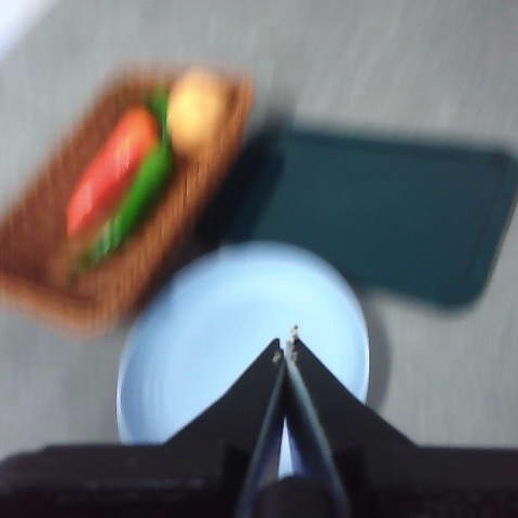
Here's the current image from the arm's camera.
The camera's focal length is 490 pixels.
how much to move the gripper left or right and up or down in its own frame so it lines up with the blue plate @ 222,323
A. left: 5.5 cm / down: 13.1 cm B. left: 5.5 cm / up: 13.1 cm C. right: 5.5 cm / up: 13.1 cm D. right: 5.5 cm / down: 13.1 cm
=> A
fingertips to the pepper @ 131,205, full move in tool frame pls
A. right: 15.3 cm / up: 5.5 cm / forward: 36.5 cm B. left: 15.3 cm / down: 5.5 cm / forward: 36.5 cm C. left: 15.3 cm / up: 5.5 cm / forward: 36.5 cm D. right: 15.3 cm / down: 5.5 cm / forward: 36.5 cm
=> B
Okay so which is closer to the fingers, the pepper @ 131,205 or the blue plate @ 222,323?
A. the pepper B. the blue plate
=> B
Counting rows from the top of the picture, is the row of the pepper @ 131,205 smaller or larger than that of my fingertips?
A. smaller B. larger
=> A
